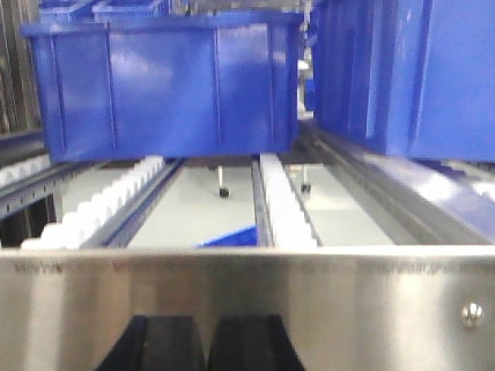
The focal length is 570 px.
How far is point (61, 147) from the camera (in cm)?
73.1
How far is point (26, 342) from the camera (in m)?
0.240
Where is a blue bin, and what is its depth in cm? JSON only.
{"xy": [176, 86], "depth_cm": 69.2}
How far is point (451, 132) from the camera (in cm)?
47.3
